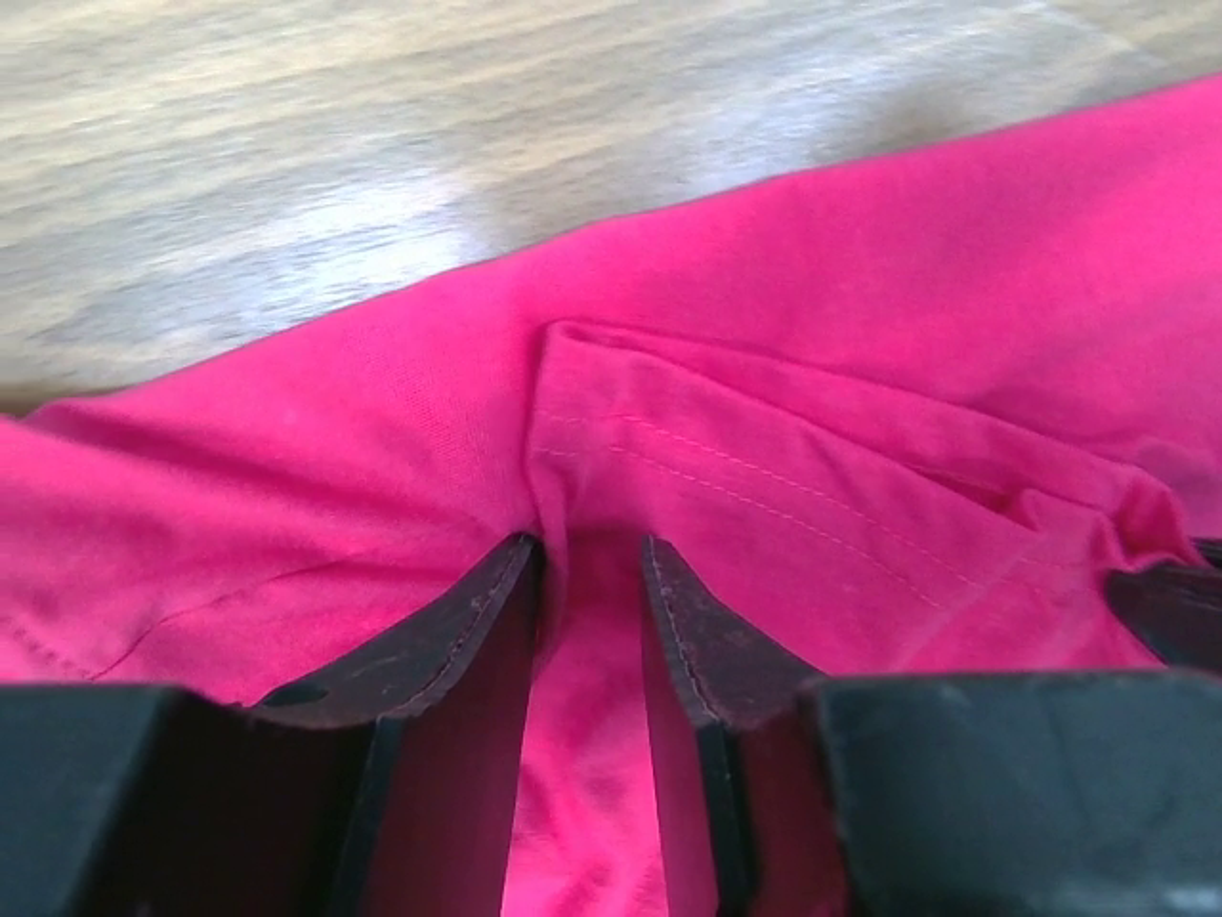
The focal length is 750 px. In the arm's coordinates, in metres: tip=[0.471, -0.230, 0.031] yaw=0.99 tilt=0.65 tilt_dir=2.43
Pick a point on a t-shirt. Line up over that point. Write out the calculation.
T-shirt: pixel (860, 344)
Spot straight below the gripper: (587, 550)
Gap right in the image ≈ 0.053 m
Gap up in the image ≈ 0.040 m
Image right, in the arm's axes = (cos(yaw), sin(yaw)) = (cos(0.99), sin(0.99)) = (0.549, 0.836)
Image up, in the arm's axes = (-sin(yaw), cos(yaw)) = (-0.836, 0.549)
Move = gap right × image right + gap up × image up = 0.053 × (0.549, 0.836) + 0.040 × (-0.836, 0.549) = (-0.004, 0.066) m
Goal = tip + move = (0.471, -0.230) + (-0.004, 0.066) = (0.467, -0.164) m
Length of the move = √((-0.004)² + 0.066²) = 0.066 m
Lined up before the move (within 0.02 m)? 0.066 ≥ 0.02, so no
